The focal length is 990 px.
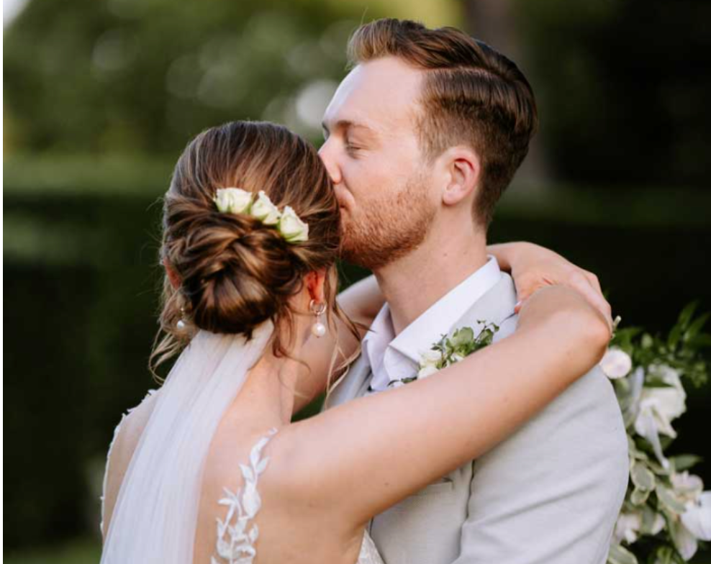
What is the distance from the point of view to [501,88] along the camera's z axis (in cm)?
309

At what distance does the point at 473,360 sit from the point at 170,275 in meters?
0.79

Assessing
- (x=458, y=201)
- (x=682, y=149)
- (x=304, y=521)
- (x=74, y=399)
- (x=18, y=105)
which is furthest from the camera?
(x=18, y=105)

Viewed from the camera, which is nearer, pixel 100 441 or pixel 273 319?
pixel 273 319

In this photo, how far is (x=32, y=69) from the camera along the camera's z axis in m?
22.9

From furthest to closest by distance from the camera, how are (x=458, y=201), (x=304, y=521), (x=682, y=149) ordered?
(x=682, y=149) → (x=458, y=201) → (x=304, y=521)

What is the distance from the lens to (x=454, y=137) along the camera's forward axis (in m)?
3.02

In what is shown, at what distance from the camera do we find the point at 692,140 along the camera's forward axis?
47.6 ft

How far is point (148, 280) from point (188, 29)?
644 inches

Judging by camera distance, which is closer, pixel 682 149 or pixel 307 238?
pixel 307 238

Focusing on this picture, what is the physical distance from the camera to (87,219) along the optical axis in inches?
304

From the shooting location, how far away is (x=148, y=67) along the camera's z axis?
76.7 feet

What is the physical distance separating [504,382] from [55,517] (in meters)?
6.45

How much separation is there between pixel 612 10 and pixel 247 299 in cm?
1375

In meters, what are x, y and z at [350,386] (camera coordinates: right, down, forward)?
(-0.01, 0.34, 3.17)

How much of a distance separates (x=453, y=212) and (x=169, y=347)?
953mm

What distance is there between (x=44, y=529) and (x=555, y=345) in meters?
6.47

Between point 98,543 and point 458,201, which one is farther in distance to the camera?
point 98,543

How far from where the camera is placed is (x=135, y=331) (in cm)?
769

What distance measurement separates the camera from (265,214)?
91.3 inches

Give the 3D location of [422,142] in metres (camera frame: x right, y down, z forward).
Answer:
(0.20, -0.42, 2.98)

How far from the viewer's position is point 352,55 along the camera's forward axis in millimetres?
3219

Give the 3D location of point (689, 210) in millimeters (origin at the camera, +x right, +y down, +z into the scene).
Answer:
(3310, -709, 9820)
